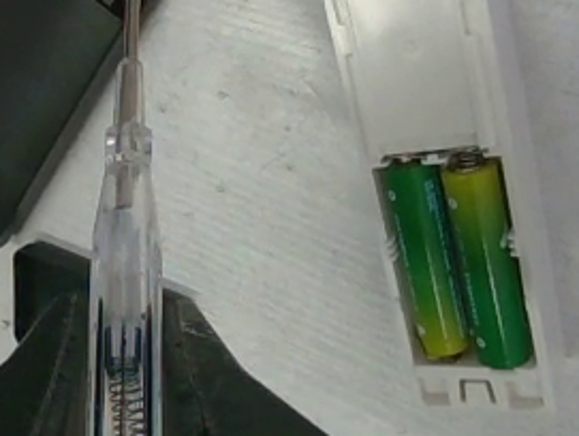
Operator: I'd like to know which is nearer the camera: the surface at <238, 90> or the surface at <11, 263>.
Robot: surface at <238, 90>
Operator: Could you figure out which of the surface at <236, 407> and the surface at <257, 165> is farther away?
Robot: surface at <257, 165>
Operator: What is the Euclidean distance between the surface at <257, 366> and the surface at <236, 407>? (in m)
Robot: 0.143
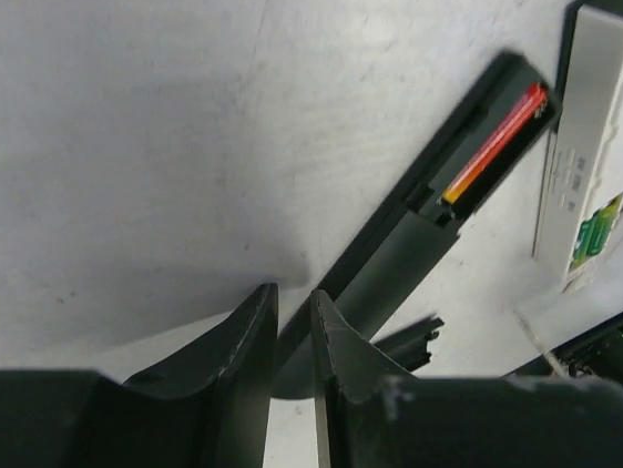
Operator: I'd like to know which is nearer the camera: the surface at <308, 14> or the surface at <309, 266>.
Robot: surface at <308, 14>
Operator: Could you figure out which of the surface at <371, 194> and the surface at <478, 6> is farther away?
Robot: surface at <371, 194>
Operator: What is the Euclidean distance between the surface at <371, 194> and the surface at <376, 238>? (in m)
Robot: 0.015
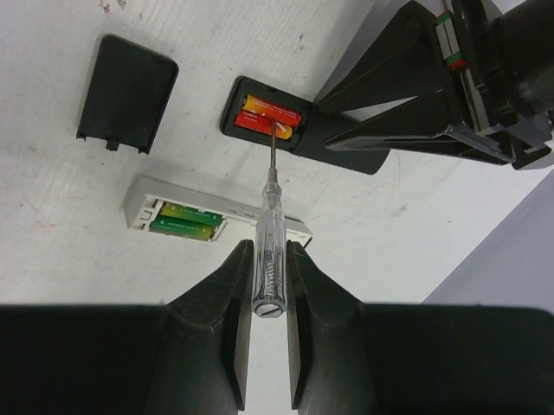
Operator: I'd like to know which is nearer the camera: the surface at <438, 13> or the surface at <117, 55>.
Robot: surface at <117, 55>
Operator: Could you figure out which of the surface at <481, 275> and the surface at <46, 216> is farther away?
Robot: surface at <481, 275>
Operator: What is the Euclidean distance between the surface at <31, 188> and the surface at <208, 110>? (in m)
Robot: 0.110
